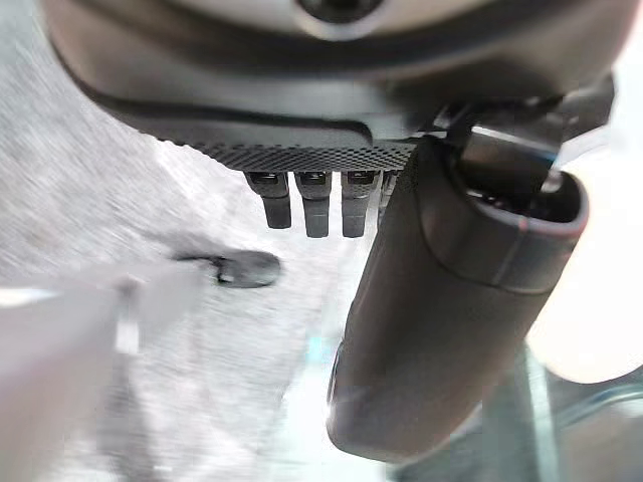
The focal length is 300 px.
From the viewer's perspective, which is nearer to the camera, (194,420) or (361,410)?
(361,410)

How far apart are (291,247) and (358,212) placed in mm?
402

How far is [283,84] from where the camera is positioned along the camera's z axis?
5.1 cm

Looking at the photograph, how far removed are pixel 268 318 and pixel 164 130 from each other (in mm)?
526

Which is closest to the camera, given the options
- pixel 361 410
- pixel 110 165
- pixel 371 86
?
pixel 371 86

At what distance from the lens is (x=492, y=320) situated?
0.057 metres

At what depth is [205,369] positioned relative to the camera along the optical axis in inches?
21.28

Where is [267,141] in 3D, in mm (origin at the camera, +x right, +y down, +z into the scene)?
(-16, -25, 70)

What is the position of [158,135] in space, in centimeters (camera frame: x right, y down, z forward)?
(-3.8, -2.5, 6.6)

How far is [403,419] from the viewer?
7.8cm

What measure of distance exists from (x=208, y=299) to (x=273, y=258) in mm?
132

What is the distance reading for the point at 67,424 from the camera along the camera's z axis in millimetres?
115

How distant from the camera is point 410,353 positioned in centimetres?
6.6

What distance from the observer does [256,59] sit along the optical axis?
0.047m

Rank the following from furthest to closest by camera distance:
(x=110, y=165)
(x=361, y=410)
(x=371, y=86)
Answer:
1. (x=110, y=165)
2. (x=361, y=410)
3. (x=371, y=86)

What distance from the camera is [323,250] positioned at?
0.577 metres

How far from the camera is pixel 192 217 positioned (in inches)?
20.42

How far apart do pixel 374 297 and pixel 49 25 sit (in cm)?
7.1

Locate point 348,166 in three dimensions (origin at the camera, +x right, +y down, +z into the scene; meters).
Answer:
(0.004, -0.026, 0.094)

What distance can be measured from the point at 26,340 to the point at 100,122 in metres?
0.509

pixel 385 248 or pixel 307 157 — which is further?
pixel 307 157

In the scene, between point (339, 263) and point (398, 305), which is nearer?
point (398, 305)

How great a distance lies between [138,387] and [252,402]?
194mm
